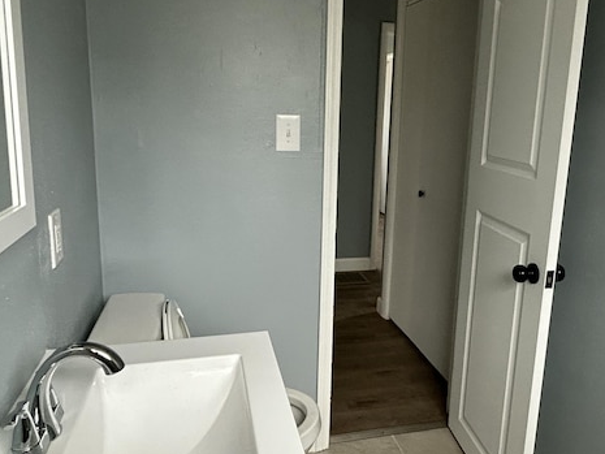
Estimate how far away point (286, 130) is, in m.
1.771
